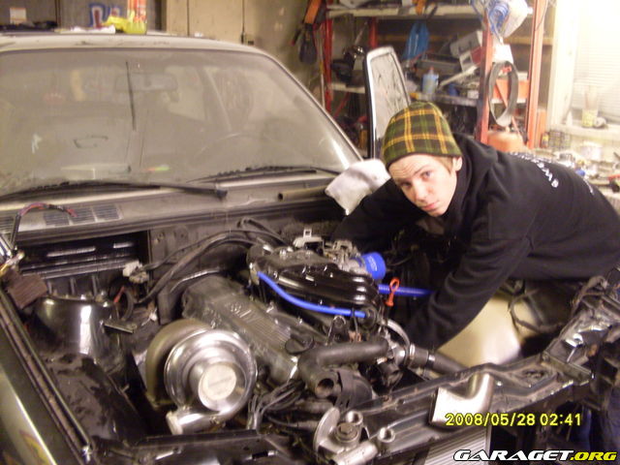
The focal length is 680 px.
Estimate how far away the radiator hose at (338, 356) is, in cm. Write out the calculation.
Edges: (313, 392), (384, 340)
Actual span ≈ 19.3 cm
Span in pixels = √((384 - 313)² + (392 - 340)²) = 88 px
Depth = focal length × actual span / span in pixels = 680 × 19.3 / 88 = 149.1 cm
